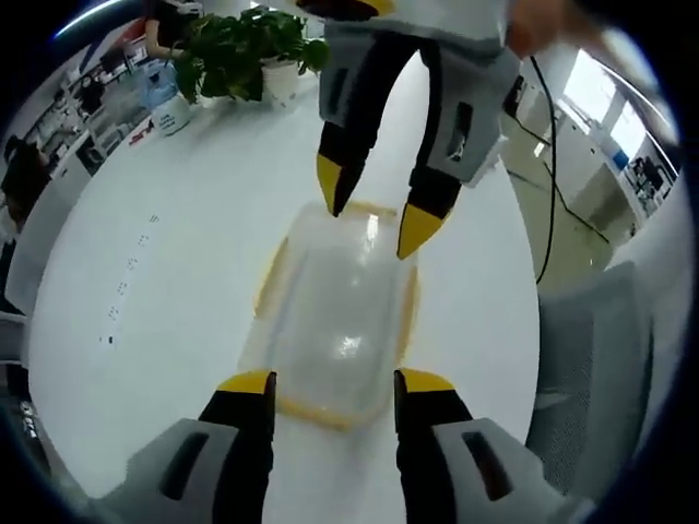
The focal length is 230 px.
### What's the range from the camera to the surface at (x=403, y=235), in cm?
Roughly 13.2 centimetres from the viewpoint.

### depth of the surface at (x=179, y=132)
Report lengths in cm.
Maybe 40.6 centimetres.

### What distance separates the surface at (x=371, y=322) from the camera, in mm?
I'd estimate 225 millimetres.

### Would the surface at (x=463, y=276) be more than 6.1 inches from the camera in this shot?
yes

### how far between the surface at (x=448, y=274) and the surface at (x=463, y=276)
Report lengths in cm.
About 2.1 centimetres, straight-line.

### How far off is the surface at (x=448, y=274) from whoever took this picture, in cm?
Close to 25.1 centimetres.

